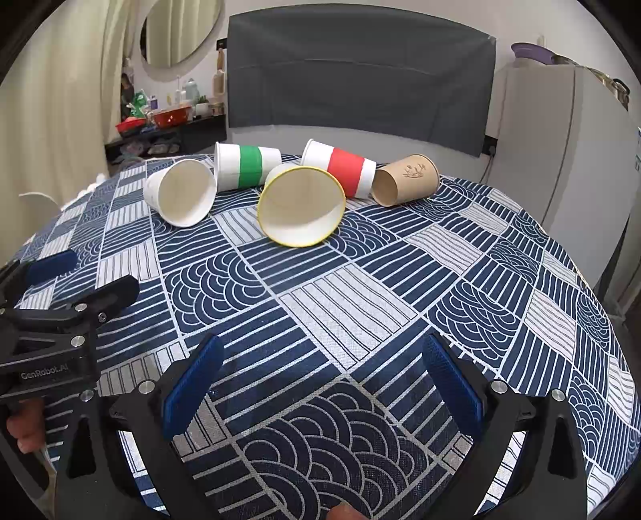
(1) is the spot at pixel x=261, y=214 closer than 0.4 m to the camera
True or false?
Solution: True.
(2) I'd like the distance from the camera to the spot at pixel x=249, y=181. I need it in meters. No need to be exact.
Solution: Around 0.31 m.
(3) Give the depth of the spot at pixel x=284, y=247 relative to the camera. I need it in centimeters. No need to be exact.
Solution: Around 22 cm.
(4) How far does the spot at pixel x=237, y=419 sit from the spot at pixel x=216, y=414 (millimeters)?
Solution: Around 12 mm.
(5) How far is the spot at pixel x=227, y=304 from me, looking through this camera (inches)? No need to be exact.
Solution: Around 6 in.
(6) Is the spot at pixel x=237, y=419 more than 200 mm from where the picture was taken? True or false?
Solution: False.
